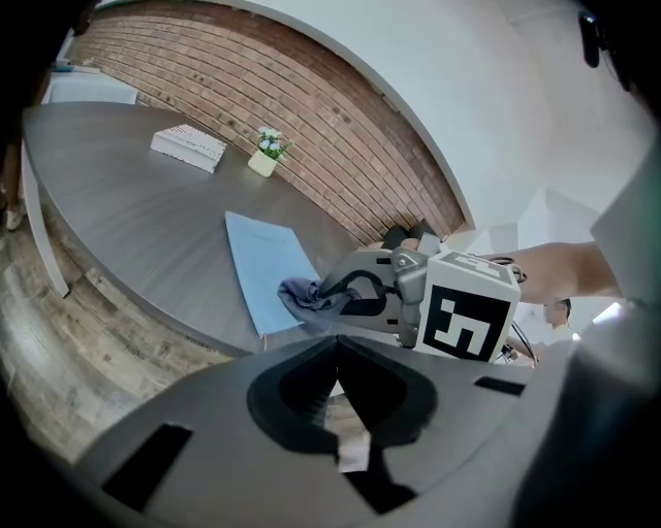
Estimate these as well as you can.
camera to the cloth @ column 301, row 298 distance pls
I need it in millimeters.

183 mm.

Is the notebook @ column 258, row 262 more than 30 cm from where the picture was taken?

No.

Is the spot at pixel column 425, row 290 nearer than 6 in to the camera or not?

Yes.

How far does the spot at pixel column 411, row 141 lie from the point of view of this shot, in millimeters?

684 mm.

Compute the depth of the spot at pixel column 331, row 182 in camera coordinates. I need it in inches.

30.8 in.

